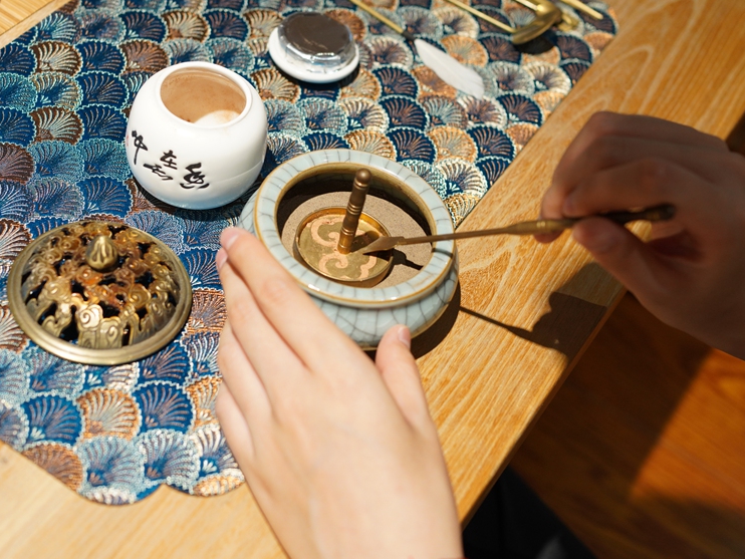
Query: What's the depth of the brass incense tool near (527, 229) in this frame (centimeters)? No need to be exact.
Result: 50
Query: The brass incense tool near (527, 229) length (centimeters)? No need to be exact.
Result: 15
